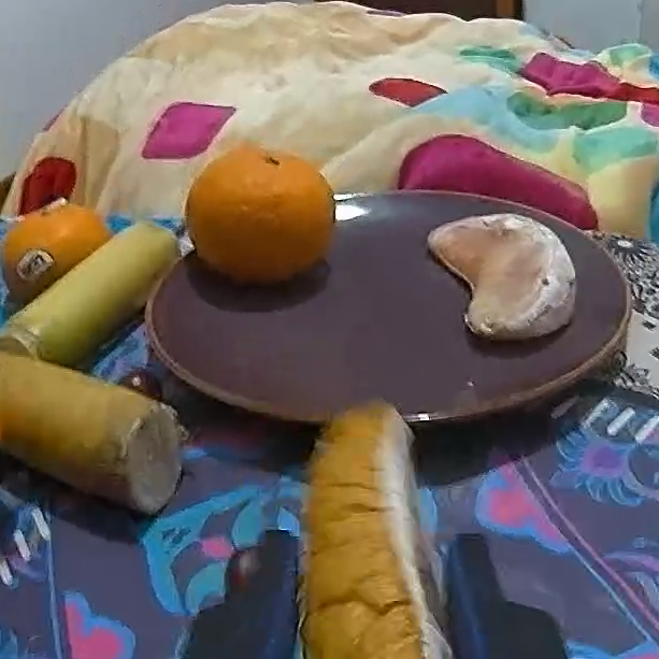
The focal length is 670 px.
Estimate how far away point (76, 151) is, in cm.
70.1
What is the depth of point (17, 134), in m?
1.403
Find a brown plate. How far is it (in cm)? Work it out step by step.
Position in the image: (387, 337)
Edge pixels: (145, 313), (628, 303)
Size in the image = √((628 − 145)² + (313 − 303)²) = 483 px
Actual size ≈ 19.2 cm
Depth = focal length × actual size ÷ size in the image = 670 × 19.2 ÷ 483 = 26.6 cm
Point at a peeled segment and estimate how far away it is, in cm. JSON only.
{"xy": [507, 288], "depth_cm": 25.2}
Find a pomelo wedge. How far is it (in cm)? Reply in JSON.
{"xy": [387, 648], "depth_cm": 8.4}
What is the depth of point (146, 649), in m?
0.159
